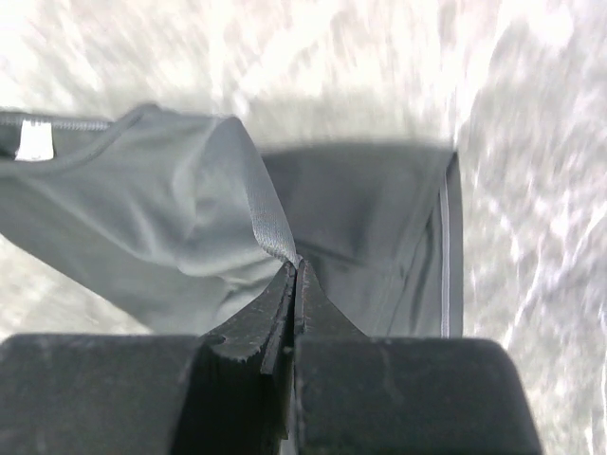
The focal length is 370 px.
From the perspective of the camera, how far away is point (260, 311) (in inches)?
3.69

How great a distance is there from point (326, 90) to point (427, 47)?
10.3 cm

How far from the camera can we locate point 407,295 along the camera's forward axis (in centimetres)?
31.9

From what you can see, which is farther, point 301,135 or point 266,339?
point 301,135

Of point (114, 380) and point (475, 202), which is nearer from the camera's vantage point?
point (114, 380)

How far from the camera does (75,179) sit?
31.3 cm

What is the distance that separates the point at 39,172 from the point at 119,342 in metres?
0.356

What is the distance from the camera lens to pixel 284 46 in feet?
1.259

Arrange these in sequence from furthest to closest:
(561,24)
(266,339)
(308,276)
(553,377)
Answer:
(561,24)
(553,377)
(308,276)
(266,339)

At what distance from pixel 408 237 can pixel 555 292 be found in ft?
0.434

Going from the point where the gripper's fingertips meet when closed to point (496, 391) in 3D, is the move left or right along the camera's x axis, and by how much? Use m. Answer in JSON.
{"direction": "right", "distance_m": 0.021}

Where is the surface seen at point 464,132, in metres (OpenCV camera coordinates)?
(0.140, -0.086, 0.341)

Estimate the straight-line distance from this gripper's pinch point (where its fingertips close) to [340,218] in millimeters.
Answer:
201

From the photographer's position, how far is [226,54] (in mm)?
397

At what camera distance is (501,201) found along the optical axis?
0.330m

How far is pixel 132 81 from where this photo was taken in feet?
1.371

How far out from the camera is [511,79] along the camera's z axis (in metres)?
0.336

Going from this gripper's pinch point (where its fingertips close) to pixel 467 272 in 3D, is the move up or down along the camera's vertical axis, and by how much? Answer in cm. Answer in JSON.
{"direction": "down", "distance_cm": 2.3}

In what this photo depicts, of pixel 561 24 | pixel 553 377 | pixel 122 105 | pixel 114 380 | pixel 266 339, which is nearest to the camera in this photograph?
pixel 114 380

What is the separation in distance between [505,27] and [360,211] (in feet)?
0.712

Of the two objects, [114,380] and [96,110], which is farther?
[96,110]

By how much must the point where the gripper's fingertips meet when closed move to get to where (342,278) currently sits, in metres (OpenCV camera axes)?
(0.033, 0.028, 0.182)

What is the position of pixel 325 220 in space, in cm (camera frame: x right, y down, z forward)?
(1.4, -0.5, 34.7)

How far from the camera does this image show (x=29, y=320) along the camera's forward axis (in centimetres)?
42.1

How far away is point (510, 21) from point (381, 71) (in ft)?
0.406

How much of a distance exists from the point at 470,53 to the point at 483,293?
0.726 ft

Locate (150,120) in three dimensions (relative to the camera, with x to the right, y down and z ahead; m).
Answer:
(-0.125, -0.082, 0.289)
